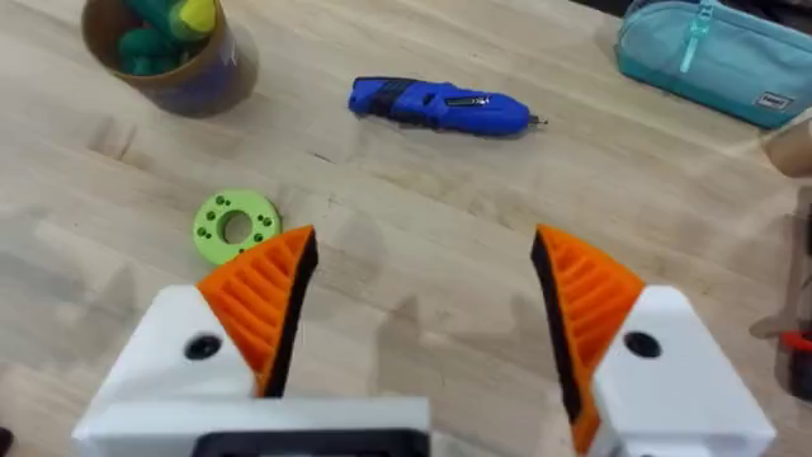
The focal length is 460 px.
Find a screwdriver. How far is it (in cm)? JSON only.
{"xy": [440, 107], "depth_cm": 52.1}
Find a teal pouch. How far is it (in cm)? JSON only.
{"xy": [703, 50], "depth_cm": 52.4}
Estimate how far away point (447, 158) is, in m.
0.554
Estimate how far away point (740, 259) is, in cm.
54.2
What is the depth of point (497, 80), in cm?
58.1
